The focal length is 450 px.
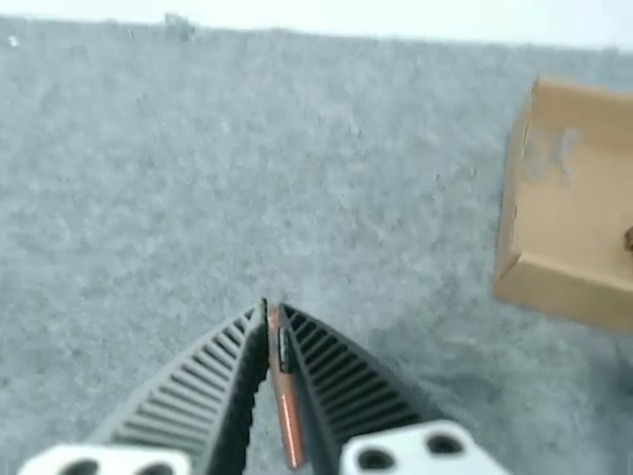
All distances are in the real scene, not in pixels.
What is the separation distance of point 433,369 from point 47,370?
0.194 metres

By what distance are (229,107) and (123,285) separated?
0.148 meters

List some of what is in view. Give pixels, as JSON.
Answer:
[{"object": "copper bolt", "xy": [288, 417]}]

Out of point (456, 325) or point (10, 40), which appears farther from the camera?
point (10, 40)

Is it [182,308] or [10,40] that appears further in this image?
[10,40]

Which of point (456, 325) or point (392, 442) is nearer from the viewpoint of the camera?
point (392, 442)

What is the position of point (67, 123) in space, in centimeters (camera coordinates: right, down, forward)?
(-17.5, -8.3, 31.6)

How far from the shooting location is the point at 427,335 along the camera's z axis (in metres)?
0.236

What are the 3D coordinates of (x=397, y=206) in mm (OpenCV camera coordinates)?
(51, -22, 279)

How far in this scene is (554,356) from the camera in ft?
0.760

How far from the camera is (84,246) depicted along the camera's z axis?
0.858 ft

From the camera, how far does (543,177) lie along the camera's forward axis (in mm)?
290

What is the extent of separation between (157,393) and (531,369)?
20.5 cm

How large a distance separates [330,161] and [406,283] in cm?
9.7

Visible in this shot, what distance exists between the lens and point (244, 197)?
276 mm

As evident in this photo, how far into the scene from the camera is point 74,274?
252 millimetres

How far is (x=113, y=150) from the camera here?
0.301 meters

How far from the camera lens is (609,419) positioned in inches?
8.47
